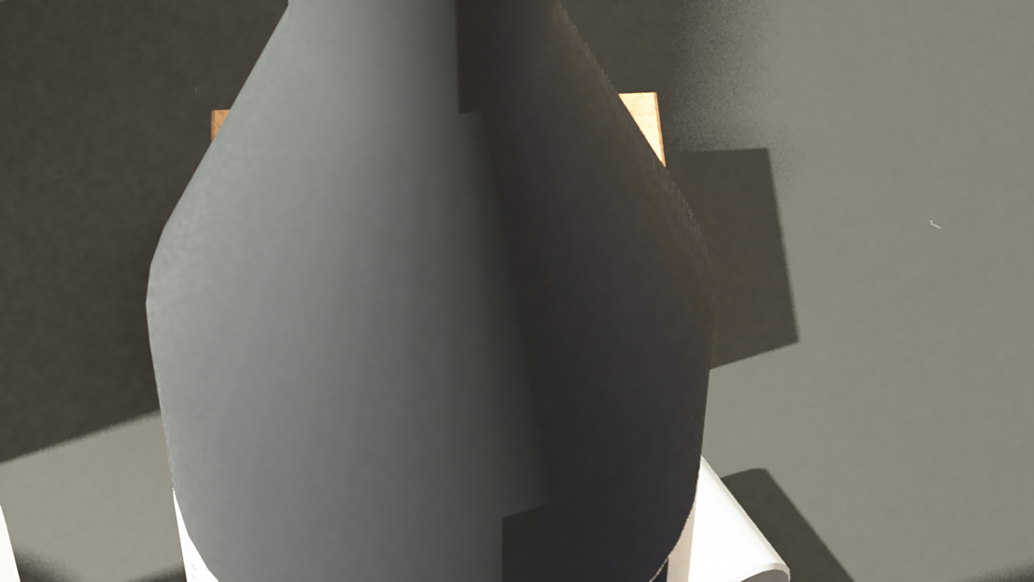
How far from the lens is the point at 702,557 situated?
527 millimetres

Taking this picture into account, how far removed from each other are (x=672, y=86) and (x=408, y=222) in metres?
0.328

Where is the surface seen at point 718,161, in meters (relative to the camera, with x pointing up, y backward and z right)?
(0.030, -0.626, 0.047)

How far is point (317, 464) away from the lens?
33.7cm

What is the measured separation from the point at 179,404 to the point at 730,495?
0.212 m

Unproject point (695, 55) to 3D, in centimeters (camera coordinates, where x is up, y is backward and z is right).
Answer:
(5.6, -64.7, 4.3)

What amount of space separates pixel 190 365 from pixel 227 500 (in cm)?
2.0

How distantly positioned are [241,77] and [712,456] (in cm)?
15.2

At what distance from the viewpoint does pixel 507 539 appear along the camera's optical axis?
1.127 ft

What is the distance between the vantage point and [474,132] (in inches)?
12.39

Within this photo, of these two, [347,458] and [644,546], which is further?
[644,546]

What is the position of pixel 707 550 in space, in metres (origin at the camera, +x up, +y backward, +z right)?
(-0.051, -0.528, 0.037)

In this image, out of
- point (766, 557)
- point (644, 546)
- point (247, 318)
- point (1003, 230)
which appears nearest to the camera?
point (247, 318)

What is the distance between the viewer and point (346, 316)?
0.326 metres

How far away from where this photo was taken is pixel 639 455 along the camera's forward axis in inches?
13.65

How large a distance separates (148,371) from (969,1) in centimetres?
22.1

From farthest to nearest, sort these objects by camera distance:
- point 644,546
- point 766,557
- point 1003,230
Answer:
point 1003,230
point 766,557
point 644,546

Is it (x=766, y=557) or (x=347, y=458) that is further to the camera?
(x=766, y=557)

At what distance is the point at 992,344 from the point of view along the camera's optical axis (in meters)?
0.592

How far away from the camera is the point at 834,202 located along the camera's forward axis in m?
0.618

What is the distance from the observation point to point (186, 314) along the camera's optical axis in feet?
1.135
